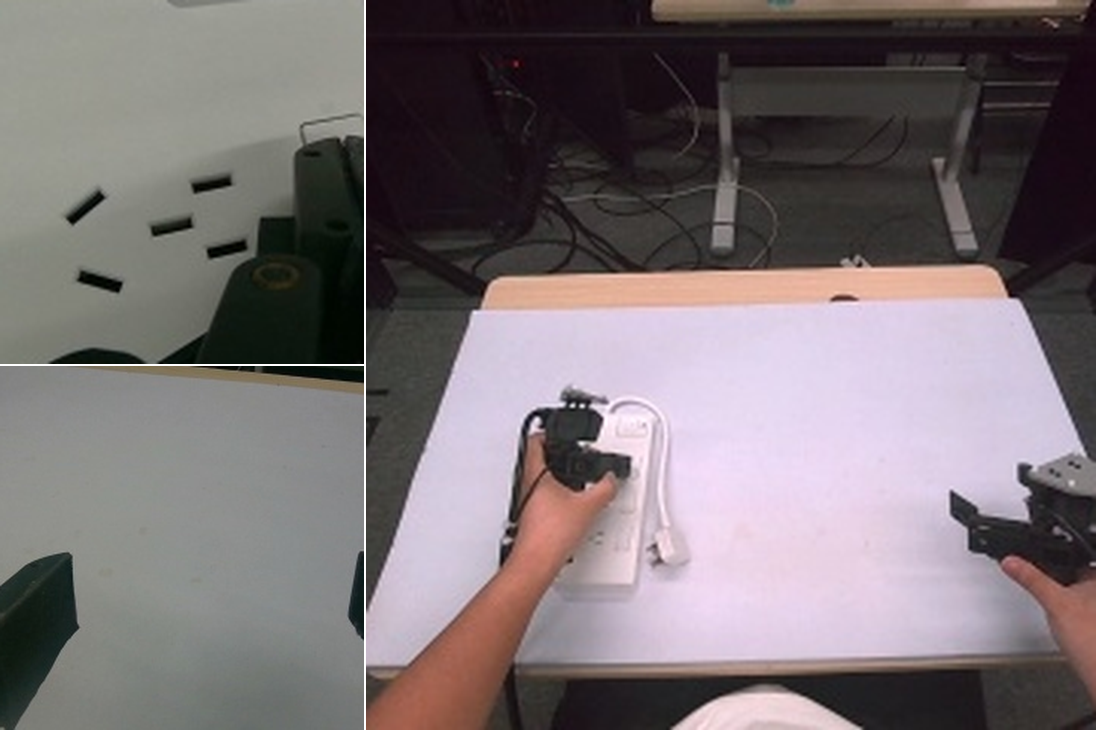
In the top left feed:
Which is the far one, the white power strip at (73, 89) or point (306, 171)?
the white power strip at (73, 89)
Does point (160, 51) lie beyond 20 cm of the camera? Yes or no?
no
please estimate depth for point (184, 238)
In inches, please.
4.3 in
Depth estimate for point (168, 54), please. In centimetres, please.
11.8 cm
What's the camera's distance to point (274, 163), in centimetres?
11.3 cm
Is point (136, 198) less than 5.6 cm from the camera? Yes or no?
no
